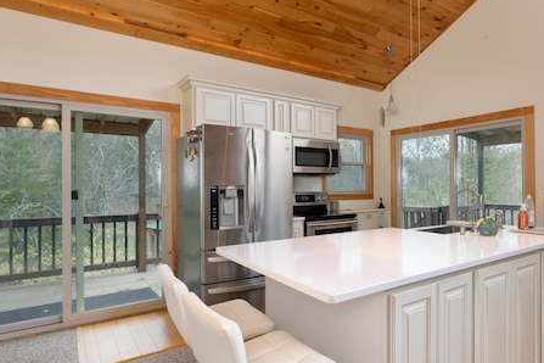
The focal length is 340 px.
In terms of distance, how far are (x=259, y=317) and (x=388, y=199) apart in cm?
397

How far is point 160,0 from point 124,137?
1.35 meters

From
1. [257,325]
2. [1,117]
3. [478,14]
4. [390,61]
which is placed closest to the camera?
[257,325]

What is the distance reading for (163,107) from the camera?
12.1 feet

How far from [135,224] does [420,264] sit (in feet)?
9.86

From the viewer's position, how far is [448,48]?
439 centimetres

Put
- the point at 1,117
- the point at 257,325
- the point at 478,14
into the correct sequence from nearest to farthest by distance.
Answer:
the point at 257,325 → the point at 1,117 → the point at 478,14

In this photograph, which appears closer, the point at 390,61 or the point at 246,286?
the point at 246,286

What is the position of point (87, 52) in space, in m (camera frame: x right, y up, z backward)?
(-1.72, 1.20, -3.36)

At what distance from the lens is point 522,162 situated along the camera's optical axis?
3697 mm

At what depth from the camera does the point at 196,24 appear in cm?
362

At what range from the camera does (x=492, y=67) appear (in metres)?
3.93

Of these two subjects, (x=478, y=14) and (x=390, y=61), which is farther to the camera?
(x=390, y=61)

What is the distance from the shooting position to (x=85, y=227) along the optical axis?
347 cm

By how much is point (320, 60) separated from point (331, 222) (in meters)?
2.12

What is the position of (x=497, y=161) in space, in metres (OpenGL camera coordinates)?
(2.72, 0.24, -3.98)

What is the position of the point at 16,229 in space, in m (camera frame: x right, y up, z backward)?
(-2.26, -0.43, -3.22)

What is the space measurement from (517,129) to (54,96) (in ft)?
15.7

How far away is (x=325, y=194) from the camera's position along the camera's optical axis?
4.41m

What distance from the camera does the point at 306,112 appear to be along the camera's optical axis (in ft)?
13.8

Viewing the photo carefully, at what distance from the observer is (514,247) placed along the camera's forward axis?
1.81m

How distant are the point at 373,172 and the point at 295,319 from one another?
12.7 feet

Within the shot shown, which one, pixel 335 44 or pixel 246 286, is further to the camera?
pixel 335 44
